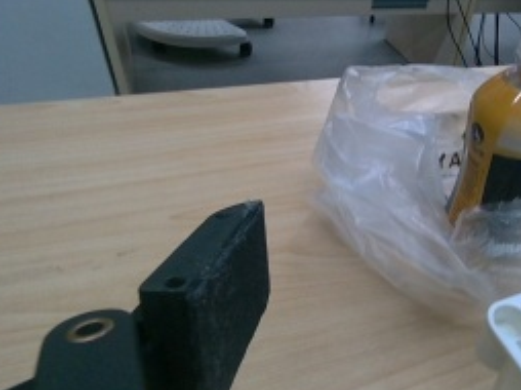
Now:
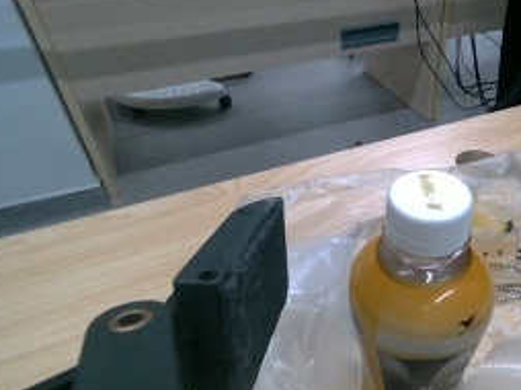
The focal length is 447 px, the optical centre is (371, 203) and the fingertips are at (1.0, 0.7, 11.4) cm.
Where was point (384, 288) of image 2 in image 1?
[511, 98]
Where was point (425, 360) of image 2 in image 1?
out of view
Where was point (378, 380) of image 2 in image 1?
[483, 187]
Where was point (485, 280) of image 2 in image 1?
out of view
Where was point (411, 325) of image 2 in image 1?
out of view
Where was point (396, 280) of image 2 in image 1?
out of view
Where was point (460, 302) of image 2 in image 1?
out of view
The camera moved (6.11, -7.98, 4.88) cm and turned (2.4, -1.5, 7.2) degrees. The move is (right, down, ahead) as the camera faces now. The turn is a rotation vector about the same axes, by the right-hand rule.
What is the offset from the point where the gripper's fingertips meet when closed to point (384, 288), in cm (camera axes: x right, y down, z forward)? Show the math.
In image 1: (511, 98)
Lens distortion: small
Corrected for the turn = (511, 98) rotated by (-2.4, 1.5, -7.2) degrees = (509, 99)
Disparity in y = 99 − 288 = -189 px
Pixels from centre = 99 − 203 = -104 px
Depth = (focal length × move down − pixels from centre × move ahead) ÷ disparity = (447 × (-7.98) − (-104) × 4.88) ÷ (-189) = (-3567.06 − (-507.52)) ÷ (-189) = -3059.54 ÷ (-189) = 16.2 cm
Right of the camera = (x − centre x) × depth ÷ focal length = (384 − 371) × 16.2 ÷ 447 = 0.5 cm
Down from the camera = (y − centre y) × depth ÷ focal length = (288 − 203) × 16.2 ÷ 447 = 3.1 cm
Offset = (right, down, depth) − fingertips = (0.5, 3.1, 16.2) − (1.0, 0.7, 11.4) = (-0.5, 2.4, 4.8) cm
Between the fingers? no
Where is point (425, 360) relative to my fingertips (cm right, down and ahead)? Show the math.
In image 1: out of view, so can't triangulate
Depth by eye ≈ 16.6 cm
Right of the camera = (x − centre x) × depth ÷ focal length = (425 − 371) × 16.6 ÷ 447 = 2.0 cm
Down from the camera = (y − centre y) × depth ÷ focal length = (360 − 203) × 16.6 ÷ 447 = 5.8 cm
Offset = (right, down, depth) − fingertips = (2.0, 5.8, 16.6) − (1.0, 0.7, 11.4) = (1.0, 5.1, 5.2) cm
Between the fingers? no
